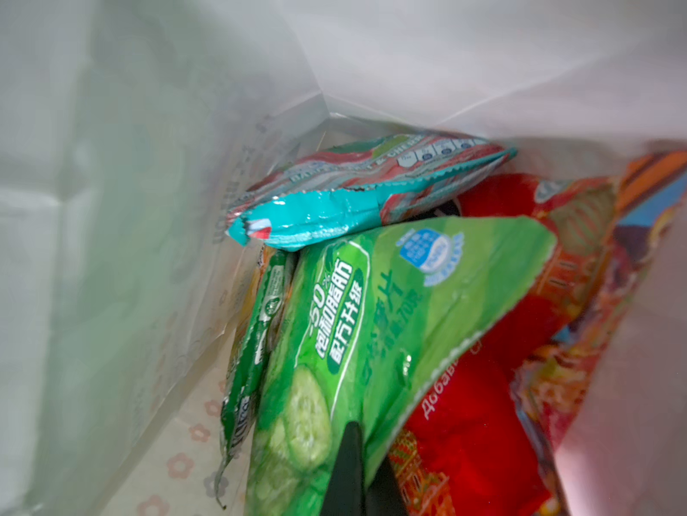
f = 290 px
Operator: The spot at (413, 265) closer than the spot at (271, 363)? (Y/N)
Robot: Y
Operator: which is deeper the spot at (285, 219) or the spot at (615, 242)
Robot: spot at (285, 219)
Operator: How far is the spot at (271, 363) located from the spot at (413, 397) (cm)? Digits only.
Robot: 8.7
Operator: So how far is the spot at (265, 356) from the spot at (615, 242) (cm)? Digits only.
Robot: 14.0
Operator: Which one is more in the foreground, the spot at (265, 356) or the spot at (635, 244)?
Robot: spot at (635, 244)
